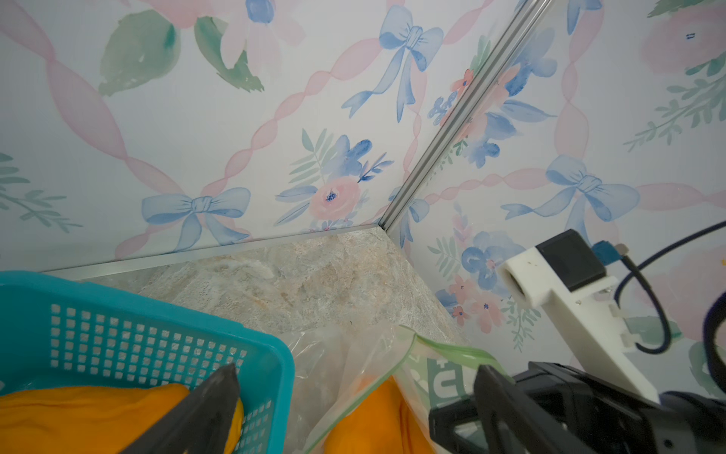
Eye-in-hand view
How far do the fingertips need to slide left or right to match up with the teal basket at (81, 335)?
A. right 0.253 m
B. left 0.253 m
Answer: B. left 0.253 m
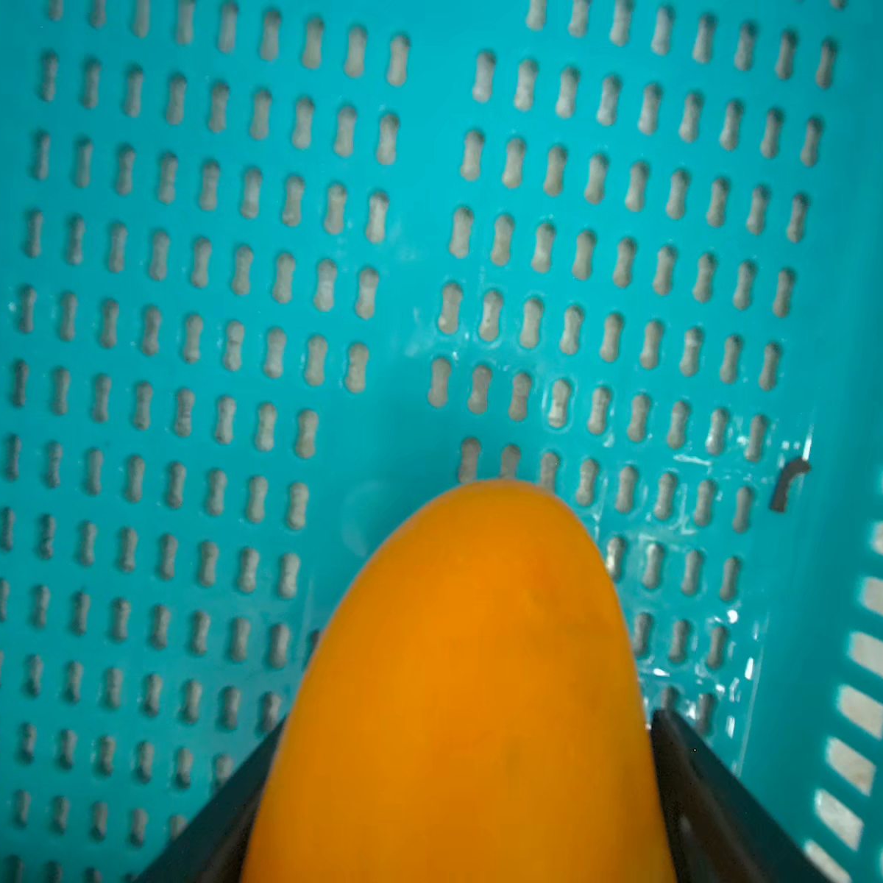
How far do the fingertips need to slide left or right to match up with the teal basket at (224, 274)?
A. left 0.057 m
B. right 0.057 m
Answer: A. left 0.057 m
